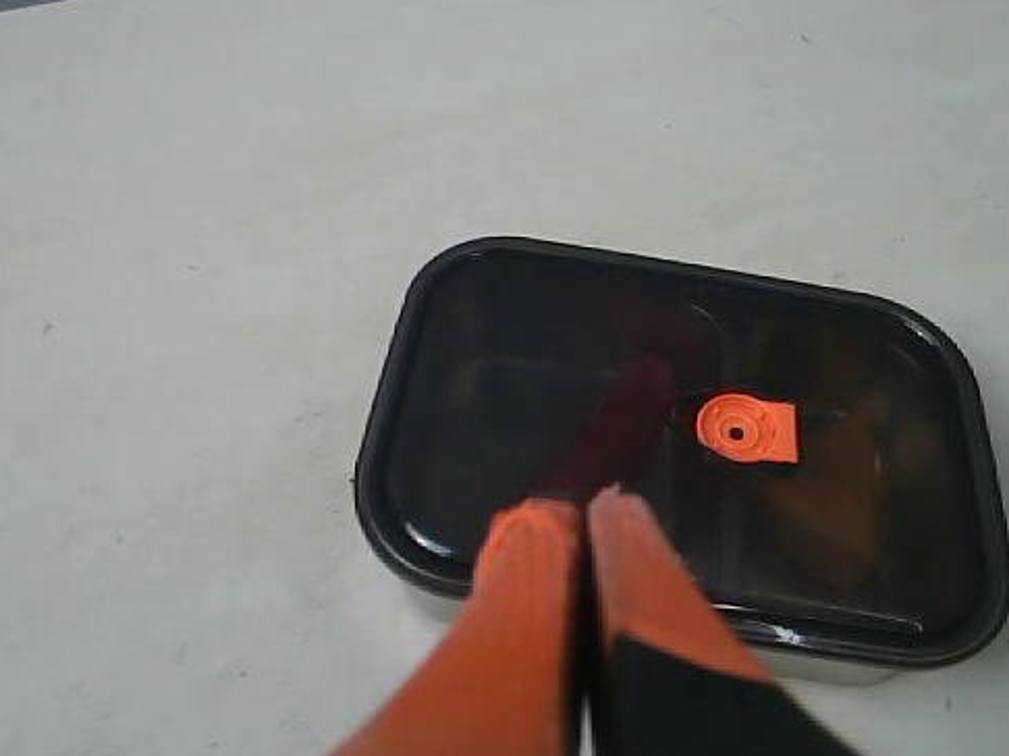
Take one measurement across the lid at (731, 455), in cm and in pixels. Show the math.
Actual size ≈ 23.1 cm
Opposite edges: (376, 398), (999, 499)
Size in the image = √((999 - 376)² + (499 - 398)²) = 631 px
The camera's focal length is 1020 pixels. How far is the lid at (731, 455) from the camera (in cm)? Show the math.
Distance from the camera = focal length × actual size / size in the image = 1020 × 23.1 / 631 = 37.3 cm
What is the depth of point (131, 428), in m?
0.42
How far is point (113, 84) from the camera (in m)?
0.55
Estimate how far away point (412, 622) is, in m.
0.38
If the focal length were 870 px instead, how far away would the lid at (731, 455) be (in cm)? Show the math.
Distance from the camera = focal length × actual size / size in the image = 870 × 23.1 / 631 = 31.8 cm
